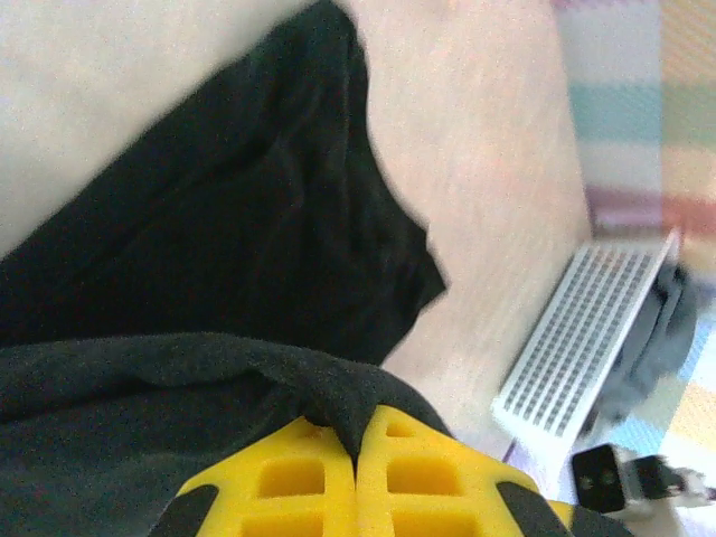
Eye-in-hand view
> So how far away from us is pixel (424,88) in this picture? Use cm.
Roughly 30.2 cm.
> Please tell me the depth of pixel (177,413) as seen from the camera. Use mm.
184 mm, roughly.
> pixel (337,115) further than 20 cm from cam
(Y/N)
Y
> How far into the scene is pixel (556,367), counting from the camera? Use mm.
It's 525 mm away.
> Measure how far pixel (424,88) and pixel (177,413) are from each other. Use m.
0.253 m or so.
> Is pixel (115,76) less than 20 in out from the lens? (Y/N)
Y
